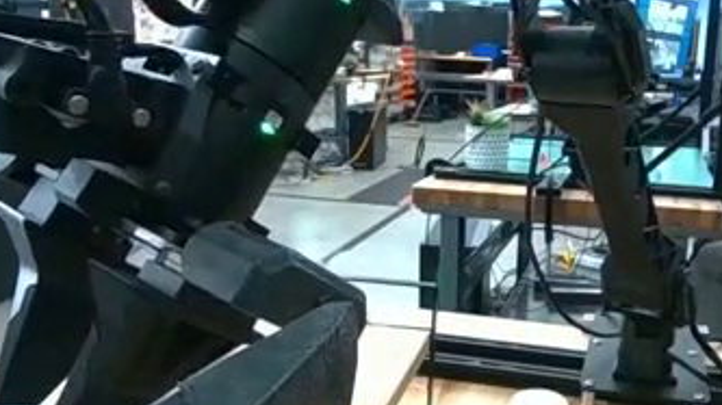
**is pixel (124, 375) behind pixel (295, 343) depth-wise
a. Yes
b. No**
a

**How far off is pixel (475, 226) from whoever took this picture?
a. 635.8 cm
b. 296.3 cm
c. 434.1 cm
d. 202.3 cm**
d

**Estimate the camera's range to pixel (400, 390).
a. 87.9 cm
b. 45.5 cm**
b

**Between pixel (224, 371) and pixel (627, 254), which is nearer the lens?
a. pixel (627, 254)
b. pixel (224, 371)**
b

